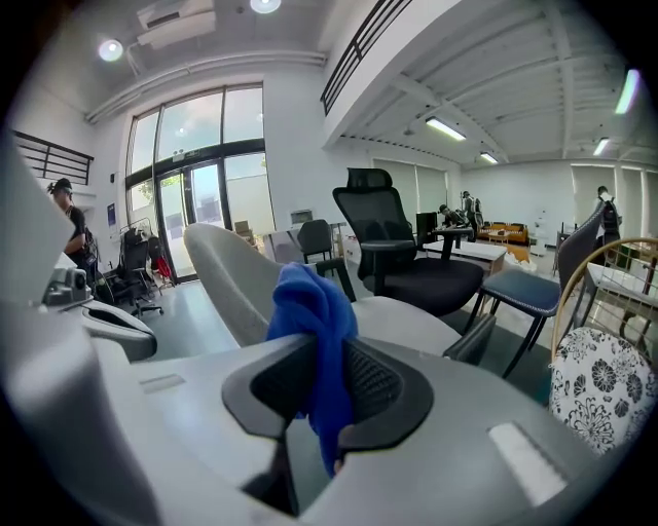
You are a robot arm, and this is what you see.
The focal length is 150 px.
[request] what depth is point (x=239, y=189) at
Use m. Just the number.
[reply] 2.71
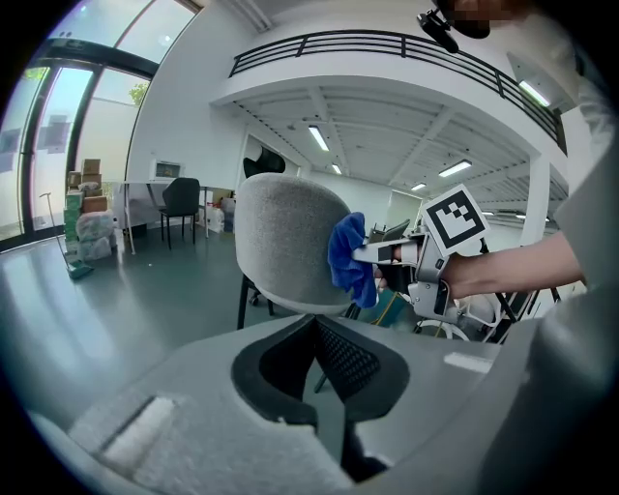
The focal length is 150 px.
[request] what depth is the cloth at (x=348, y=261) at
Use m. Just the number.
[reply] 0.24
